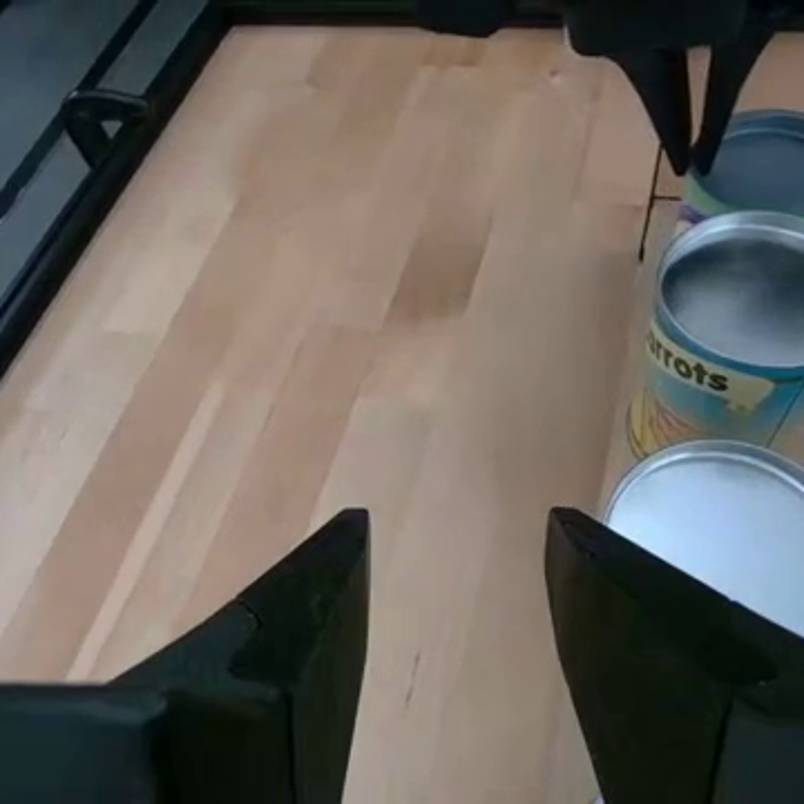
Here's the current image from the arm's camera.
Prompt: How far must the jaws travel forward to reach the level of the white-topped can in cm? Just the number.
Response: 8.2

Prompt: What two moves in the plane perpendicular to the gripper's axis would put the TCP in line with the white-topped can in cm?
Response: right 8.9, then down 4.7

